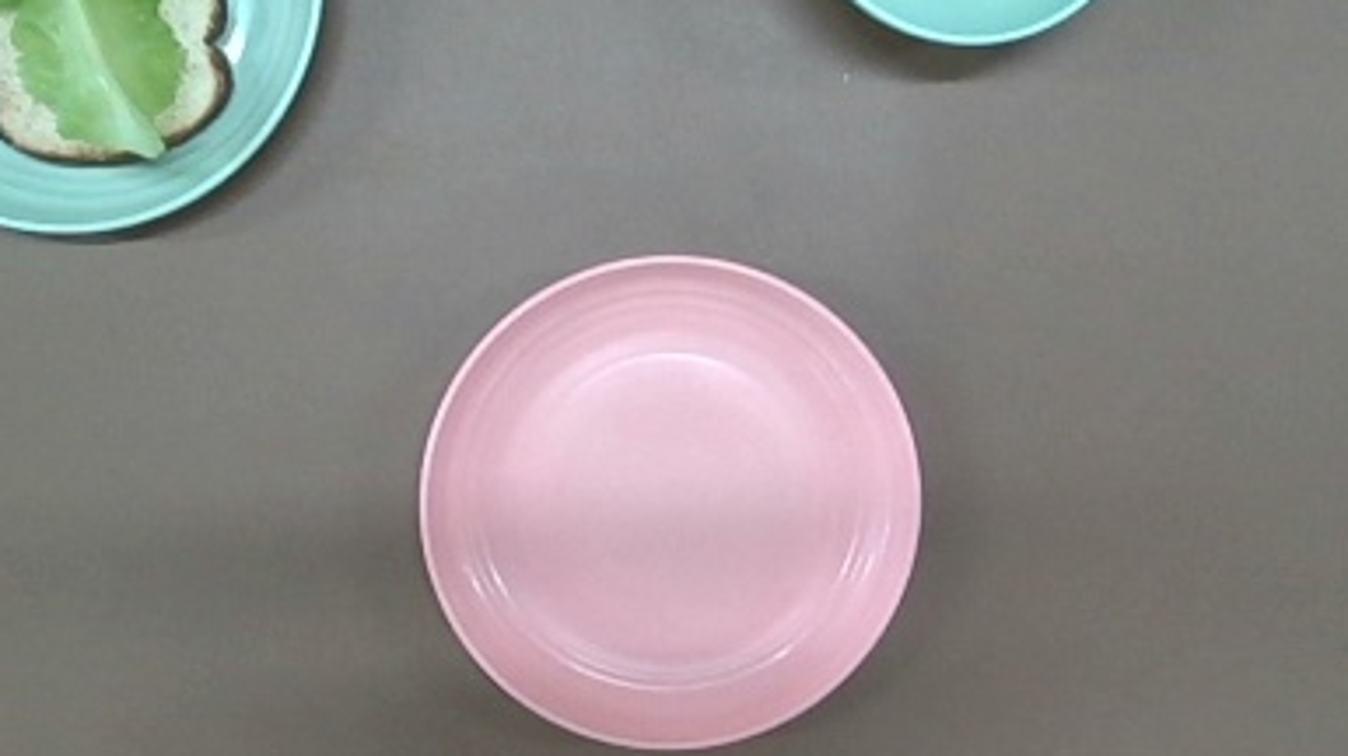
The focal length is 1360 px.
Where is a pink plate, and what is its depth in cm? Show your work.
Location: (674, 463)
Opposite edges: (421, 504), (919, 504)
Apparent span = 919 - 421 = 498 px
Real span ≈ 19.8 cm
Distance from the camera = focal length * real span / apparent span = 1360 * 19.8 / 498 = 54.1 cm
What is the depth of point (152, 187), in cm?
52.6
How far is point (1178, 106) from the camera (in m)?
0.56
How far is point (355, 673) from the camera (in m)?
0.56
